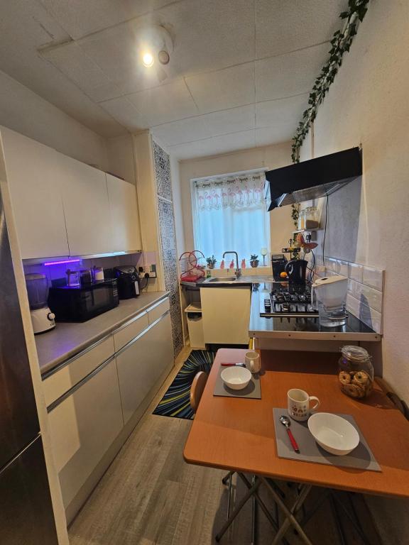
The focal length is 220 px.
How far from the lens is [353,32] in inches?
45.5

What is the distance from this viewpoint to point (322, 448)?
0.70 m

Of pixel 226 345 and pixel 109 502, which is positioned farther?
pixel 226 345

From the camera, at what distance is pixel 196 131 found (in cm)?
242

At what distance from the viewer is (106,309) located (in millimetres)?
1808

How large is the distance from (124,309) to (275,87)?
223 cm

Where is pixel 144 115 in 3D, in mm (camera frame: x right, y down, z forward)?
(-561, -1470, 2043)

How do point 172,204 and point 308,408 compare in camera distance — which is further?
point 172,204

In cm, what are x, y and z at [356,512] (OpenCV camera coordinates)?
(76, 119, 109)

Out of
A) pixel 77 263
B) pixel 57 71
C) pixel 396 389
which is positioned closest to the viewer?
pixel 396 389

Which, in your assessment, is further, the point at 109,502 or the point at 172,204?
the point at 172,204

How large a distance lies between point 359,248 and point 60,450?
188 cm

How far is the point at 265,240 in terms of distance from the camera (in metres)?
3.22

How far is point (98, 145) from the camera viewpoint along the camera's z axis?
235cm

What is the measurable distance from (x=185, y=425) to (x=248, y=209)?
2.70 metres

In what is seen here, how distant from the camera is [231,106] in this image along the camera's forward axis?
2.01 meters

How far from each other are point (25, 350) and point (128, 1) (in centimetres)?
165

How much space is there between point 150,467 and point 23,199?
182 cm

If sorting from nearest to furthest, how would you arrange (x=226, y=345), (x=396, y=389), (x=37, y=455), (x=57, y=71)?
(x=37, y=455)
(x=396, y=389)
(x=57, y=71)
(x=226, y=345)

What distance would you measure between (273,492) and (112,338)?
1181 millimetres

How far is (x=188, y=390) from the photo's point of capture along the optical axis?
7.05 ft

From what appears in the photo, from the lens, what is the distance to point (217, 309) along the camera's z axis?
2.73 meters

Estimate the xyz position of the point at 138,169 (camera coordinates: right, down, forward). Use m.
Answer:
(-0.73, -1.14, 2.41)
